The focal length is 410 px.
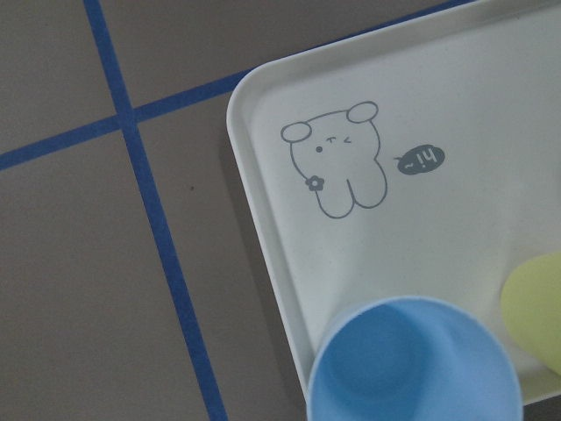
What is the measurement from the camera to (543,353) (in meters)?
0.193

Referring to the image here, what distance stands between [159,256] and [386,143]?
0.150 metres

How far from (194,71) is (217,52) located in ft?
0.063

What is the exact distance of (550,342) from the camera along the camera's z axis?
18.7 centimetres

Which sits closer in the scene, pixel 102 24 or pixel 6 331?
pixel 6 331

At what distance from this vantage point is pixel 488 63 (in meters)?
0.246

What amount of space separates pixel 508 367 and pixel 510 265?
0.083 metres

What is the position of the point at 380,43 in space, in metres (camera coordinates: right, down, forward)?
(0.060, -0.102, 0.245)

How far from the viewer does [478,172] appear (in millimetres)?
238

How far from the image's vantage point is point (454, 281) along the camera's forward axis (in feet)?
0.759

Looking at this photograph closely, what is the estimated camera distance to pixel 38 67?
0.256 metres

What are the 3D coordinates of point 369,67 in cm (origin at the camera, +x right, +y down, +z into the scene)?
(5.4, -8.9, 24.8)

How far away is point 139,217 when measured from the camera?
0.794ft

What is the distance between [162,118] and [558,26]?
0.817 feet

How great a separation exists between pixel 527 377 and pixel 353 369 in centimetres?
9.5

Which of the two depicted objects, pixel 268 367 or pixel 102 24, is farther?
pixel 102 24

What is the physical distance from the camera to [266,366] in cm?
22.9

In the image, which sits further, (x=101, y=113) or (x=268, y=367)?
(x=101, y=113)

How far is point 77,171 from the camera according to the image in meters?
0.247

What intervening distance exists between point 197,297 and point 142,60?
0.151 meters

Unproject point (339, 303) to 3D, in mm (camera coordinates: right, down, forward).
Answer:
(33, 52, 232)
